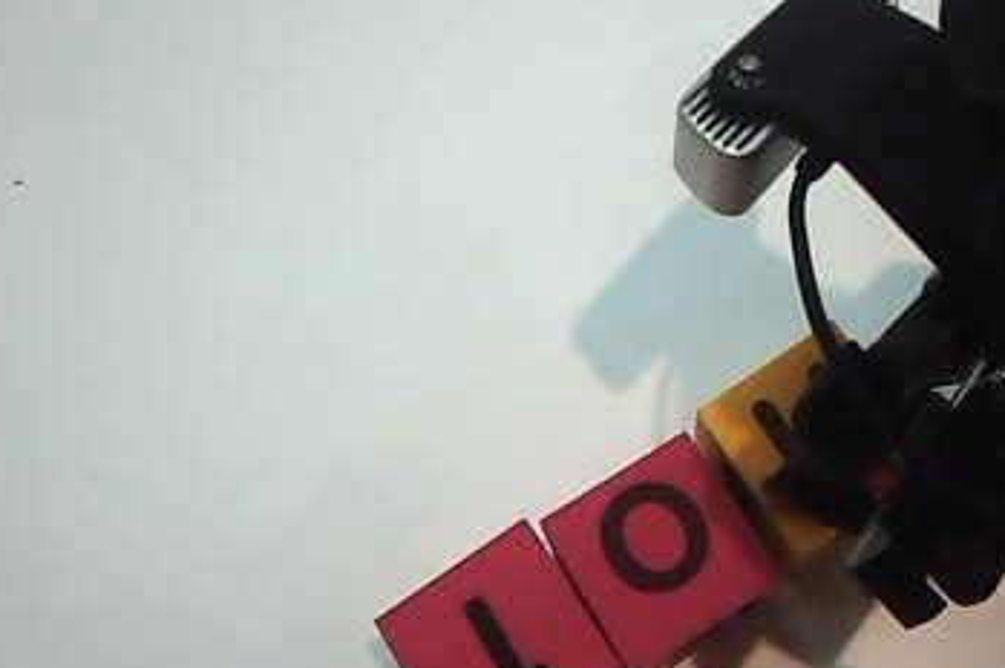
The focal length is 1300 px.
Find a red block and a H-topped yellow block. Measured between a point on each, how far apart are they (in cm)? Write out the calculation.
Red block: at (658, 548), depth ≈ 37.5 cm
H-topped yellow block: at (729, 427), depth ≈ 37.3 cm
Gap in the image plane ≈ 4.1 cm
Depth gap = 37.5 − 37.3 = 0.2 cm
Distance = √(gap in the image plane² + depth gap²) = √(4.1² + 0.2²) = 4.1 cm
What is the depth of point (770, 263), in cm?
46.3
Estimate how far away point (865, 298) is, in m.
0.46
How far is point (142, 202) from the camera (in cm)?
48.6
